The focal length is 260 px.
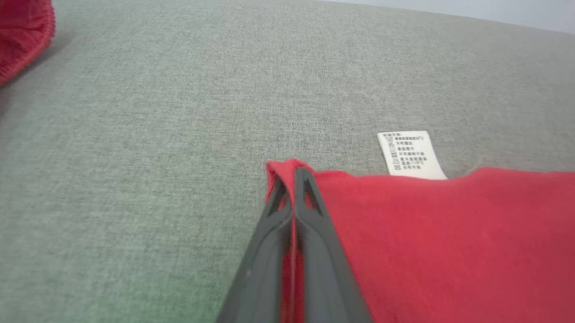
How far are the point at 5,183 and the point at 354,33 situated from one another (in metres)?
0.232

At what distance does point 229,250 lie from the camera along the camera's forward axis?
97 millimetres

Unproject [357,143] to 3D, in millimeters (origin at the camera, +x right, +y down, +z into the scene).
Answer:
(36, -9, 131)

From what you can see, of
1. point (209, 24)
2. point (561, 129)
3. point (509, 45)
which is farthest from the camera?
point (509, 45)

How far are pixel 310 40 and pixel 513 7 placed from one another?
446 millimetres

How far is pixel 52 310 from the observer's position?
0.269 ft

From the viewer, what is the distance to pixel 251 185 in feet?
0.371

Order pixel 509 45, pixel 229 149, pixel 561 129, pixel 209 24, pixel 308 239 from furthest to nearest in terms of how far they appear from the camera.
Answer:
1. pixel 509 45
2. pixel 209 24
3. pixel 561 129
4. pixel 229 149
5. pixel 308 239

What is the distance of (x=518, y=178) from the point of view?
0.123 m

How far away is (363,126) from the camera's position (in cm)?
13.9

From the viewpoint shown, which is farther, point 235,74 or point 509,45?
point 509,45

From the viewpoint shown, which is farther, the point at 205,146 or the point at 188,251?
the point at 205,146

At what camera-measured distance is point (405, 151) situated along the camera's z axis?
0.428ft

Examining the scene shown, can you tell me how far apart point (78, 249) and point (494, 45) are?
0.323 meters

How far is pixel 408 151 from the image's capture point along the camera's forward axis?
130 mm

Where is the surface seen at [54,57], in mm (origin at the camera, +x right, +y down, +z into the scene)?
(-152, -68, 163)

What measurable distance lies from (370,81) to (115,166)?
0.148 m

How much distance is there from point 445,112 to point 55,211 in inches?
7.93

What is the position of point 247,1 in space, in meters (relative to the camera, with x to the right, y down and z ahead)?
(-0.038, -0.151, 0.245)

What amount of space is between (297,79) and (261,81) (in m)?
0.023

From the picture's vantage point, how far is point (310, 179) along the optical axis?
99 millimetres

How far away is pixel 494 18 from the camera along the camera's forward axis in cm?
42.0

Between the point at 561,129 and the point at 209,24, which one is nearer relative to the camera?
the point at 561,129
